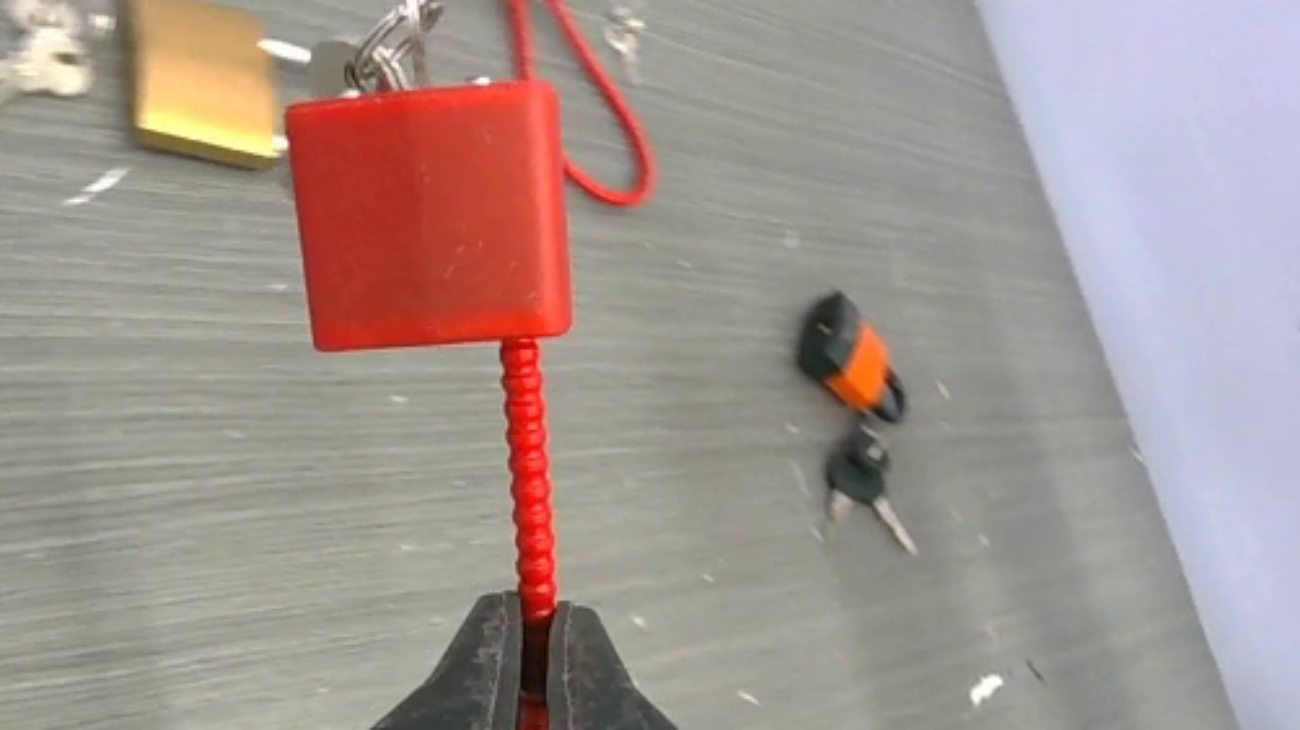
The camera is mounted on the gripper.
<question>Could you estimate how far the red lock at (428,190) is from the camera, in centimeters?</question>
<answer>Around 11.9 centimeters.</answer>
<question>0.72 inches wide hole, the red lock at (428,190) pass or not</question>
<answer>Nope.</answer>
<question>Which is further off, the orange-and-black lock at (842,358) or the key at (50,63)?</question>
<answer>The orange-and-black lock.</answer>
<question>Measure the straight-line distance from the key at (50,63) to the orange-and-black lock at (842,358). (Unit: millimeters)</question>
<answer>Around 347 millimeters.</answer>
